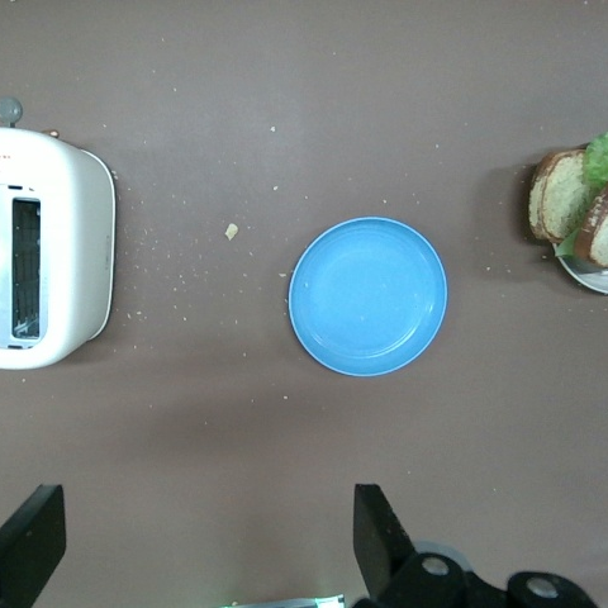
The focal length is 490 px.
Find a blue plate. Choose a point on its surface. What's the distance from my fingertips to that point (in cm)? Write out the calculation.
Where the fingertips would meet: pixel (211, 494), depth: about 16.4 cm
Blue plate: pixel (367, 295), depth: about 62.0 cm
Forward = object depth - fingertip depth = 62.0 - 16.4 = 45.6 cm
Right of the fingertips: about 16.9 cm
Down from the fingertips: about -7.9 cm
Straight-line distance = sqrt(forward^2 + right^2 + down^2) = sqrt(45.6^2 + 16.9^2 + (-7.9)^2) = 49.3 cm
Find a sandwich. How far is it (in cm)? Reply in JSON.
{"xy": [589, 210], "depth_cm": 52.4}
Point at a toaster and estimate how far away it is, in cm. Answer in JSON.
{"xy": [23, 250], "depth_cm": 46.5}
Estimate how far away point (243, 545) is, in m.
0.678
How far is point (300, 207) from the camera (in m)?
0.603
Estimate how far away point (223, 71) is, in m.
0.574
